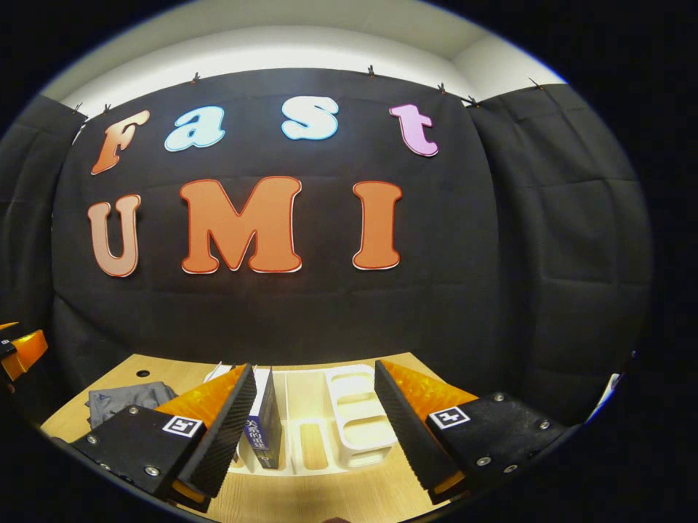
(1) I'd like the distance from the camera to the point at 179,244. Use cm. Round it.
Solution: 60
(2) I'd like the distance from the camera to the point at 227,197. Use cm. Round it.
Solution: 64
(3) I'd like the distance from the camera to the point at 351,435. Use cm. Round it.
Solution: 29
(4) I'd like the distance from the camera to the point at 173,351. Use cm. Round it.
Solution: 64
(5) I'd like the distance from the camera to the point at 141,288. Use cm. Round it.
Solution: 57
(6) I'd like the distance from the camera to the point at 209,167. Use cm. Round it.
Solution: 60
